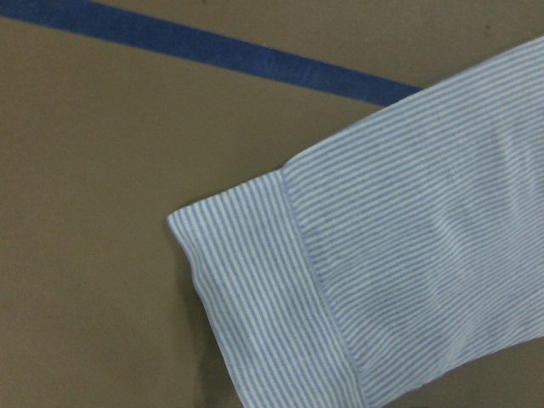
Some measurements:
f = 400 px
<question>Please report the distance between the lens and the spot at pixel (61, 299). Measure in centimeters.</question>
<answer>About 13.1 centimeters.</answer>
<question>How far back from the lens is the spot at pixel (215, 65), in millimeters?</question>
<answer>I'd estimate 128 millimeters.</answer>
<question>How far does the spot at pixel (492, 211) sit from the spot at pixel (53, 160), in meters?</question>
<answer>0.172 meters</answer>
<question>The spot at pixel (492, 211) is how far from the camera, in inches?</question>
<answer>Roughly 6.8 inches from the viewpoint.</answer>
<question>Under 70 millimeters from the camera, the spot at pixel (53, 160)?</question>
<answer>no</answer>
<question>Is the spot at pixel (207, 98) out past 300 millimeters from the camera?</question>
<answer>no</answer>
